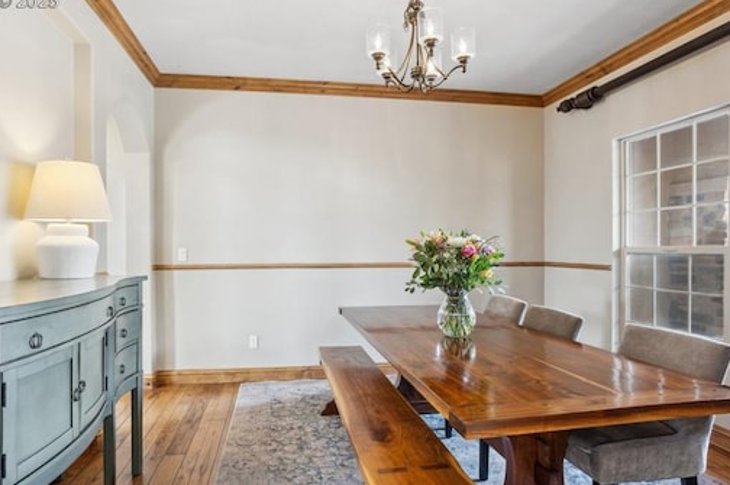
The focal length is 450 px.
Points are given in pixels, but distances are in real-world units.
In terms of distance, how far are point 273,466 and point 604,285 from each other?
9.42ft

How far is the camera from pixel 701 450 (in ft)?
5.15

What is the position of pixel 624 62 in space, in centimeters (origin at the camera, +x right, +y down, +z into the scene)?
(191, -131, 347)

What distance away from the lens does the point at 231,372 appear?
12.2 feet

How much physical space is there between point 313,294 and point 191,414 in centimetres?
138

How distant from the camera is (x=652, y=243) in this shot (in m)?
3.36

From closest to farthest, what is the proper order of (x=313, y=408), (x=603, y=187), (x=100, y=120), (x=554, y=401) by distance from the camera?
(x=554, y=401)
(x=100, y=120)
(x=313, y=408)
(x=603, y=187)

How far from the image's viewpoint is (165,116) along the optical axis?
370 cm

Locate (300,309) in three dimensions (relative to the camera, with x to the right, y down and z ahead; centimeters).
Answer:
(-57, 59, 387)

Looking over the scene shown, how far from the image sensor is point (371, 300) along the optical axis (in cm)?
400

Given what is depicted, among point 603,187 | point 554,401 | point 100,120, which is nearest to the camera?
point 554,401

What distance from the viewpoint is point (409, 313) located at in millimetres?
2859

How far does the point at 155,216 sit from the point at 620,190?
12.2ft

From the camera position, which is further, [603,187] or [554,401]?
[603,187]

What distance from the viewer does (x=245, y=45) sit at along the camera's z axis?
321 centimetres

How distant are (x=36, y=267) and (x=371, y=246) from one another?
253 cm

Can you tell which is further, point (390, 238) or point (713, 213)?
point (390, 238)

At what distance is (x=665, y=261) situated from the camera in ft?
10.6

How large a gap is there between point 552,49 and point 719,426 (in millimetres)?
2692

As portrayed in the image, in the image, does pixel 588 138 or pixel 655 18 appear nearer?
pixel 655 18

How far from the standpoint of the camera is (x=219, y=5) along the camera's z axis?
2.68 meters

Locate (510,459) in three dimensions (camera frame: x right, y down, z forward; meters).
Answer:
(0.54, 0.81, 1.65)

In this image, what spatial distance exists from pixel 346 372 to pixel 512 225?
8.40 feet
